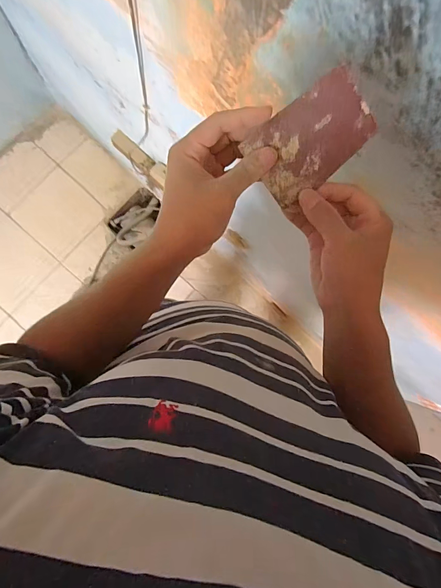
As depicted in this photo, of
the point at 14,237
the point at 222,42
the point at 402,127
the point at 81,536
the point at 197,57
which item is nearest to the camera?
the point at 81,536

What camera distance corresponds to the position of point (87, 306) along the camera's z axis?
1.142 ft

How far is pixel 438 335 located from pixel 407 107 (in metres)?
0.519

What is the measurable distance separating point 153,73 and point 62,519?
83.5 cm

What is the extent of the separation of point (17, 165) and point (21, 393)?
5.289 ft

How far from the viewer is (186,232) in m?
0.308

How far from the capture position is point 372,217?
0.313 meters

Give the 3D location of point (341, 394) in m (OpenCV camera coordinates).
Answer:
(0.134, 0.111, 0.383)

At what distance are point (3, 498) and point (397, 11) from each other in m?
0.463

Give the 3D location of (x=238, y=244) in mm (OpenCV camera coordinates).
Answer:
(64, -176, 1229)

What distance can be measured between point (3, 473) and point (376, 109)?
0.482m

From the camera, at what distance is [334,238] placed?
0.316m

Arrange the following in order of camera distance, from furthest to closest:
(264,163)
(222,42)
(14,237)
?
(14,237) → (222,42) → (264,163)

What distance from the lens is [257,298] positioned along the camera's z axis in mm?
1547

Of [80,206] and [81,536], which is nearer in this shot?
[81,536]

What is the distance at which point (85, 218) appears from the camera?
1.520 metres

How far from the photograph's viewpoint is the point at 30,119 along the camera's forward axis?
4.963 ft

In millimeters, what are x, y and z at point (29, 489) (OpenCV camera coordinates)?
(-91, 93, 165)

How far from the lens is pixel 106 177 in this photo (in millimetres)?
1524

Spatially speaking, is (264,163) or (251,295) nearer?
(264,163)

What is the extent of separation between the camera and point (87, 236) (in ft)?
4.950

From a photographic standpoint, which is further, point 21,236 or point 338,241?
point 21,236

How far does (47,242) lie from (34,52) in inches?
27.48
